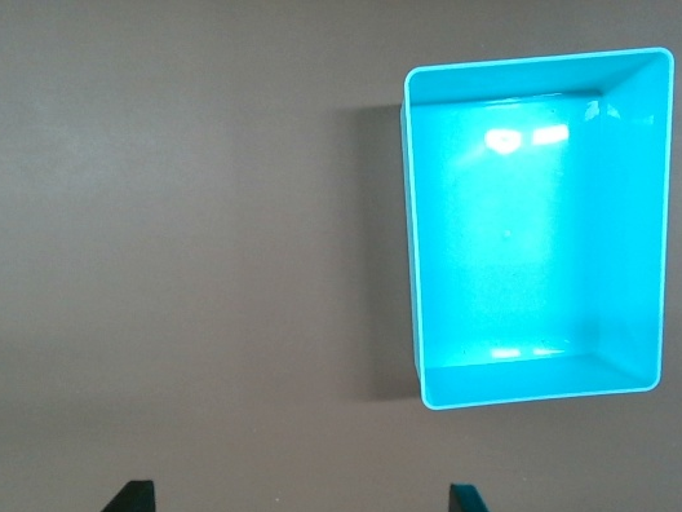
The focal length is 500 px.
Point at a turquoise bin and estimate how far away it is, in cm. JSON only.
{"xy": [536, 158], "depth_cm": 55.0}
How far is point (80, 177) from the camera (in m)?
0.547
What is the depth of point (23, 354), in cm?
58.4
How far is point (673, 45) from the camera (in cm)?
53.0
